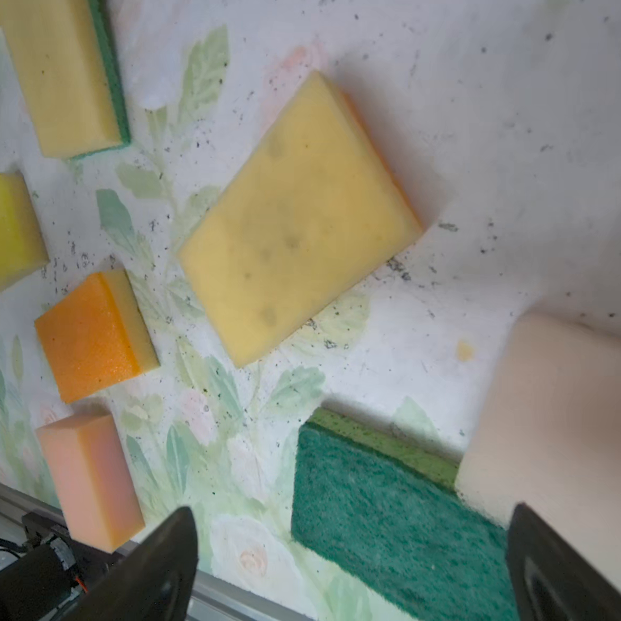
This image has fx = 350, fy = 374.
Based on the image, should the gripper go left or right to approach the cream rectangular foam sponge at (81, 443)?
Left.

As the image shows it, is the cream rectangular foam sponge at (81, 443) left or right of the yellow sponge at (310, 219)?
Left.

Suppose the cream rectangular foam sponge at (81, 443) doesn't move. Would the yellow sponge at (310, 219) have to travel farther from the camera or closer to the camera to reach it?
Farther.

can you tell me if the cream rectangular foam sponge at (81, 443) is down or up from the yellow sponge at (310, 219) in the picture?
Down.

